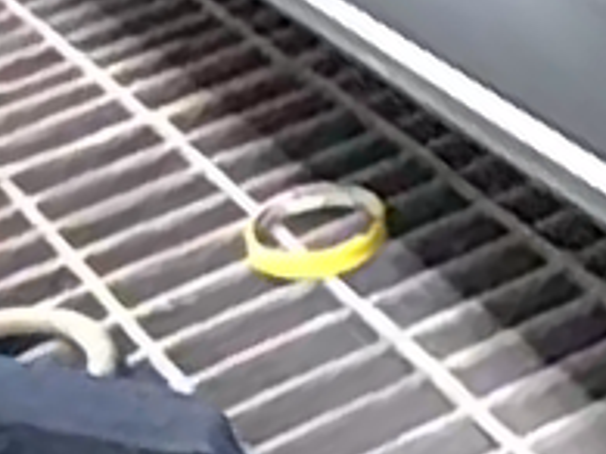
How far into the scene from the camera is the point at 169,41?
136.1 centimetres

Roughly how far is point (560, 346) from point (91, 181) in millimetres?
350

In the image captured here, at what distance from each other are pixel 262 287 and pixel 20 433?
1.976 feet

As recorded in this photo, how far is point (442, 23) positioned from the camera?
0.635 meters

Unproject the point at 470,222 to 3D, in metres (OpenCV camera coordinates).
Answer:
(0.096, -0.003, 1.090)

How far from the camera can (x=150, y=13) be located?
1.394 m

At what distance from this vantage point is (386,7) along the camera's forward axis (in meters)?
0.683

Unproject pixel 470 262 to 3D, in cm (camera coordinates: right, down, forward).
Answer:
(9.3, 2.0, 106.1)

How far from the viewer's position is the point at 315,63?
4.109ft

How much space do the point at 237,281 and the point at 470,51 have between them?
46.7 centimetres

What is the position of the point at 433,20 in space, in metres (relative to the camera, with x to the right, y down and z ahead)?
(0.044, -0.070, 0.644)

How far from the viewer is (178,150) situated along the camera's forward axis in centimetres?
120.4

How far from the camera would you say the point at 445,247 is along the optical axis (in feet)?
3.535

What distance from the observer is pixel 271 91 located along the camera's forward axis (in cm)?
125.6

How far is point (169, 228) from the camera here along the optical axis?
3.725 ft
